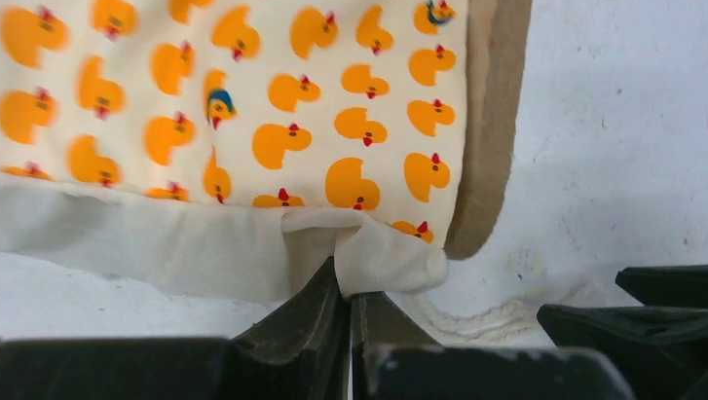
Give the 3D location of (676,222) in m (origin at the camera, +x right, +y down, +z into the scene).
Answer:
(0.255, 0.018, 0.323)

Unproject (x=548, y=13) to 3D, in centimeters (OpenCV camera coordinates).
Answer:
(14.2, -13.6, 30.8)

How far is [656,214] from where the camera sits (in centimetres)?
31.9

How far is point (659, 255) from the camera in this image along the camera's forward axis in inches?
12.54

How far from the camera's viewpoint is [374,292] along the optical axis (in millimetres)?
106

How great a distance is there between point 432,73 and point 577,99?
231 millimetres

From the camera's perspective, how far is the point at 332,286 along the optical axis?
11.1 cm

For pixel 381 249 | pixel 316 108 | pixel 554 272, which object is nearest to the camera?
pixel 381 249

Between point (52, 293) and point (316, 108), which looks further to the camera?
point (52, 293)

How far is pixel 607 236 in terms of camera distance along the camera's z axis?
31.0 cm

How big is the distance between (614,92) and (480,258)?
16.6cm

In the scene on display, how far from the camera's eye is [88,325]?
0.798ft

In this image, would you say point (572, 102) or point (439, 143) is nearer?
point (439, 143)

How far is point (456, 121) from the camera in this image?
0.128 metres

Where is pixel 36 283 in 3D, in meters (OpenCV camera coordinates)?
(-0.180, 0.048, 0.239)

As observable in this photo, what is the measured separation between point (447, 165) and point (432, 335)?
0.624 ft

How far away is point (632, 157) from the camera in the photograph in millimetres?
317

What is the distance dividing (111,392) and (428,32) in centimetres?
12.9

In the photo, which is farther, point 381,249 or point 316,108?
point 316,108

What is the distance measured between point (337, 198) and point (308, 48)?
4.9 centimetres

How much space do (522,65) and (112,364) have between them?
5.33 inches

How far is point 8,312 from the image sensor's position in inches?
9.30

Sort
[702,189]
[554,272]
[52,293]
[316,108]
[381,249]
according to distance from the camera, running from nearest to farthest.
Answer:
1. [381,249]
2. [316,108]
3. [52,293]
4. [554,272]
5. [702,189]
